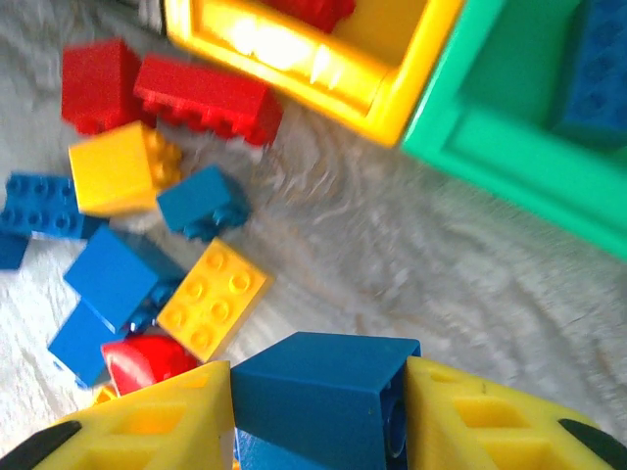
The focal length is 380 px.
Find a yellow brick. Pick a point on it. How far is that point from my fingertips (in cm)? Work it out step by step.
Where the fingertips would meet: at (319, 380), depth ~ 9.3 cm
Yellow brick: at (222, 288), depth ~ 17.5 cm
Ahead = object depth - fingertip depth = 17.5 - 9.3 = 8.2 cm
Right of the fingertips ~ -4.3 cm
Down from the fingertips ~ -1.1 cm
Distance = sqrt(ahead**2 + right**2 + down**2) = sqrt(8.2**2 + (-4.3)**2 + (-1.1)**2) = 9.3 cm
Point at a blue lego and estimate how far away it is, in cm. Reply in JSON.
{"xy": [208, 203], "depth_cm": 16.8}
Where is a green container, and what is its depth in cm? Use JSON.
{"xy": [480, 124], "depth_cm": 14.0}
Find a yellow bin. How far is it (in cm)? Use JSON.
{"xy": [362, 73], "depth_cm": 15.0}
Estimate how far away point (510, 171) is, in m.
0.145
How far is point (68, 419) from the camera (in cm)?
6.5
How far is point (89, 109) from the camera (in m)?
0.182
